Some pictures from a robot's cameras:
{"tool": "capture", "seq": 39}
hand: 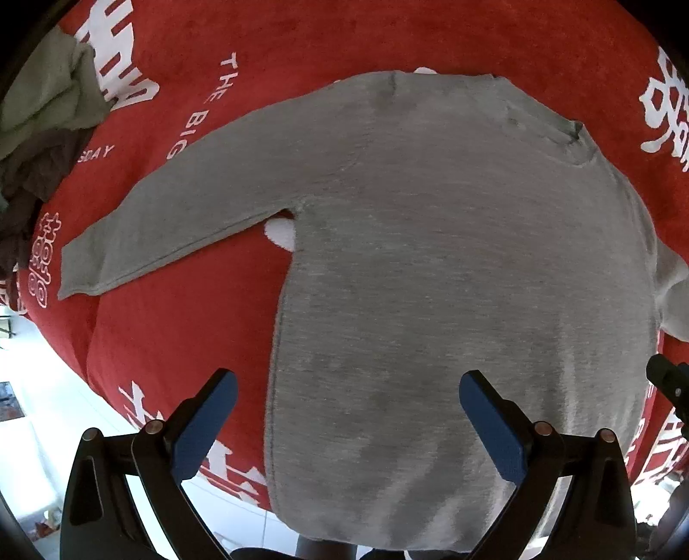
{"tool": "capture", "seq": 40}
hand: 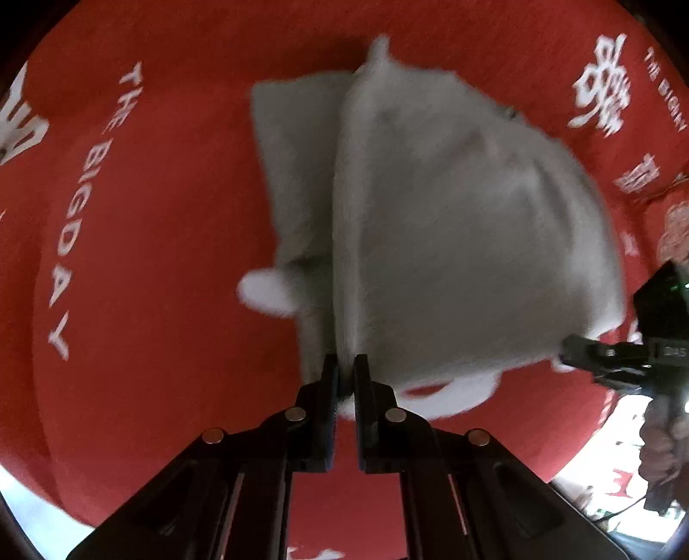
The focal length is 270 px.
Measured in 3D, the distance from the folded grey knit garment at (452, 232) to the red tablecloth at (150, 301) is 192 mm.
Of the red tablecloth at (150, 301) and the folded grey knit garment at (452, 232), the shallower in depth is the red tablecloth.
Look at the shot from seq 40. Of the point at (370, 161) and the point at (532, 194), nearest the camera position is the point at (370, 161).
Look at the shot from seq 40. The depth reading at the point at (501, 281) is 159 mm.
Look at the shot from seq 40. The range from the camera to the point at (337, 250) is 135 mm.
